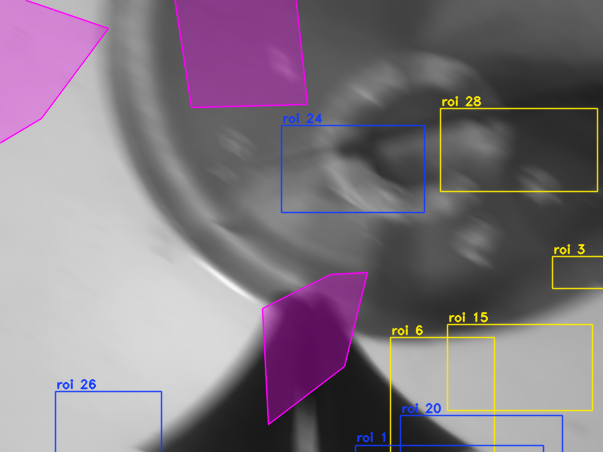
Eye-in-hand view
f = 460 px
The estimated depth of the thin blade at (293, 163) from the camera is 21.8 cm.
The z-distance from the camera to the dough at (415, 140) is 18.4 cm.
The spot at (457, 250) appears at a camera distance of 20.9 cm.
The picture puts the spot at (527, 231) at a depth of 20.6 cm.
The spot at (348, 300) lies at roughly 21.8 cm from the camera.
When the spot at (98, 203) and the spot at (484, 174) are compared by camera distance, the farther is the spot at (98, 203).
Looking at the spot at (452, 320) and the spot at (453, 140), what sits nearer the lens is the spot at (453, 140).
